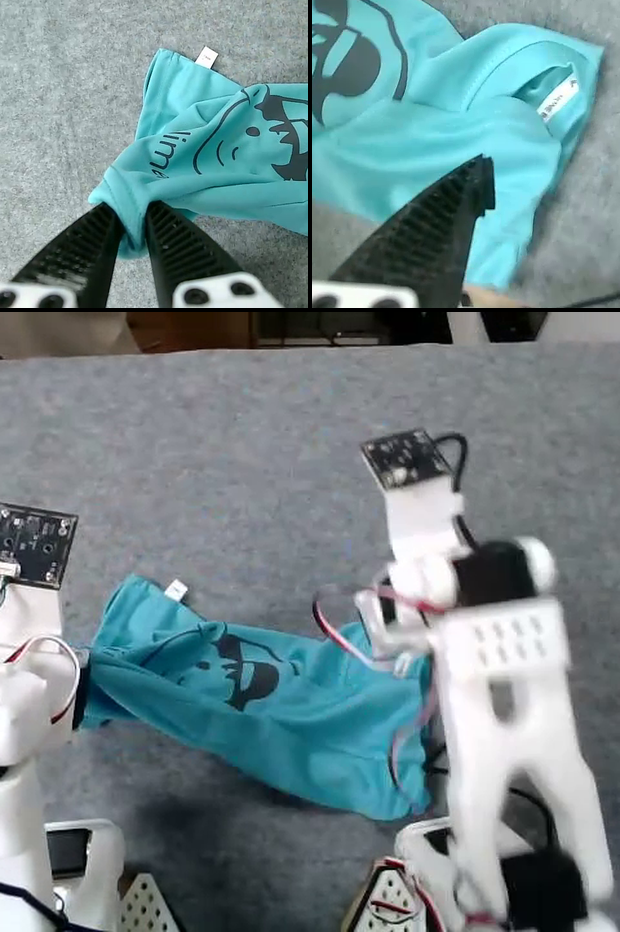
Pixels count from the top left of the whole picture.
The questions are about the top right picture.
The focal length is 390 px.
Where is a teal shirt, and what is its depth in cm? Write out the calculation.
Pixel: (419, 126)
Endpoints: (335, 205), (423, 2)
Apparent span = √((423 − 335)² + (205 − 2)²) = 221 px
Real span ≈ 13.7 cm
Depth = focal length × real span / apparent span = 390 × 13.7 / 221 = 24.2 cm
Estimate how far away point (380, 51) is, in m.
0.235
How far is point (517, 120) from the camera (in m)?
0.233
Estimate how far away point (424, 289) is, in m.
0.079
